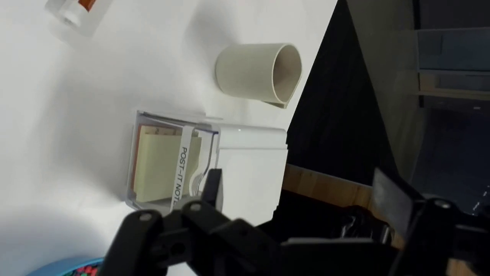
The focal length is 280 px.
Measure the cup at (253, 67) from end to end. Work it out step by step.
Actual size: about 12.2 cm
Opposite edges: (217, 59), (299, 79)
Size in pixels = sqrt((299 - 217)^2 + (79 - 59)^2) = 84 px
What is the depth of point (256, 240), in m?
0.088
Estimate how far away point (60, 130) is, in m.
0.267
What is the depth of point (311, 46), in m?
0.625
